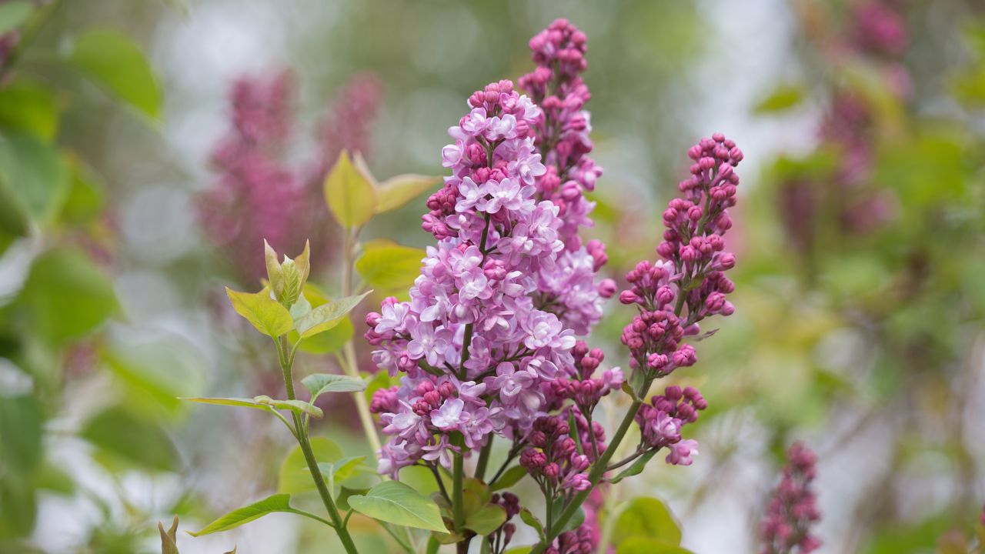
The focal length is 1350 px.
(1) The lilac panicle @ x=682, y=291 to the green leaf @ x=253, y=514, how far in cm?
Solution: 19 cm
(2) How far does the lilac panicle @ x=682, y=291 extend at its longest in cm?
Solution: 12 cm
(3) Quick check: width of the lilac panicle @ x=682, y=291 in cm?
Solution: 4 cm
